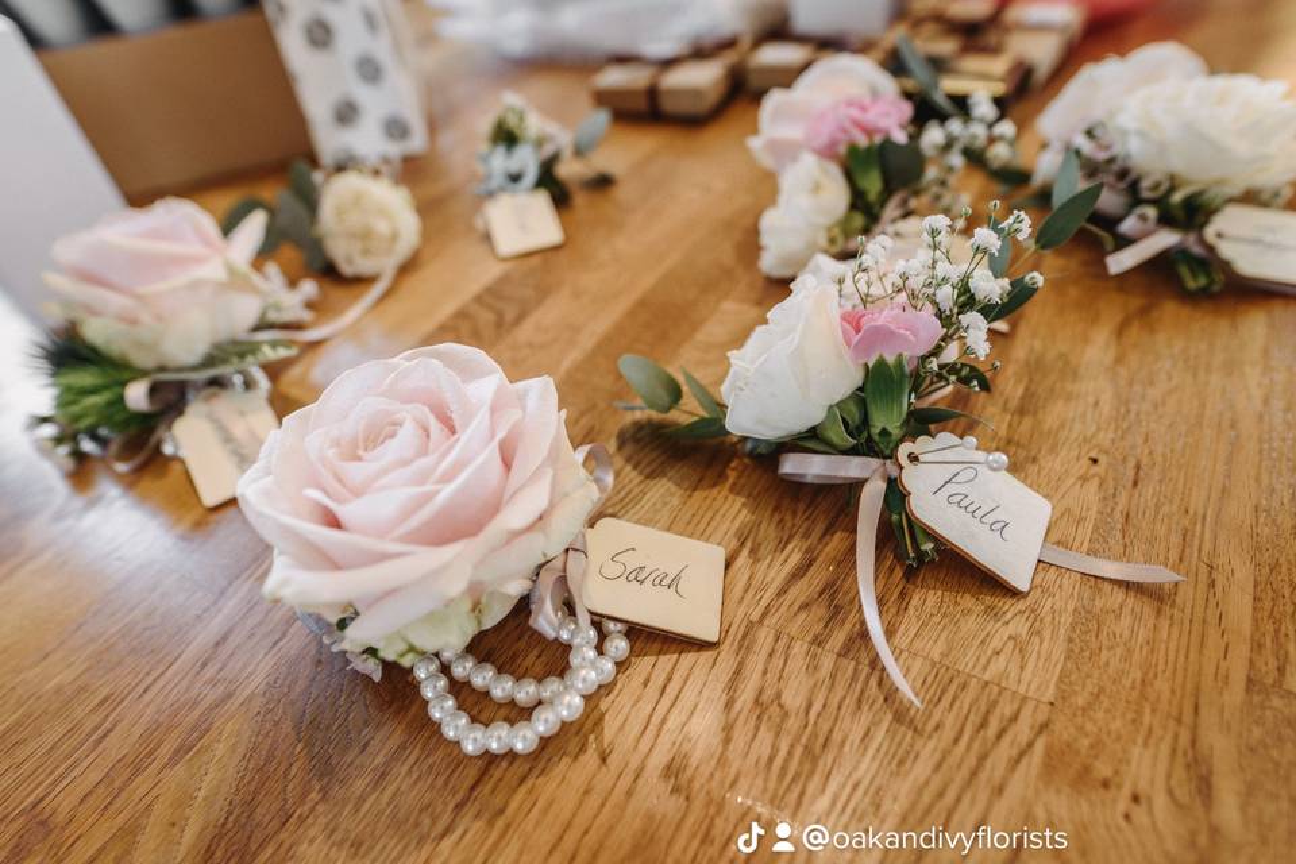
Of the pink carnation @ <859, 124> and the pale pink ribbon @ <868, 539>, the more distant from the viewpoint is the pink carnation.
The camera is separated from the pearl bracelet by 235mm.
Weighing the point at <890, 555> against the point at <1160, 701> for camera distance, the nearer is the point at <1160, 701>.
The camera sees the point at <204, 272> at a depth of 320mm.
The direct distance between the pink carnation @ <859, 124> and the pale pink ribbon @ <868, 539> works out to 190mm.
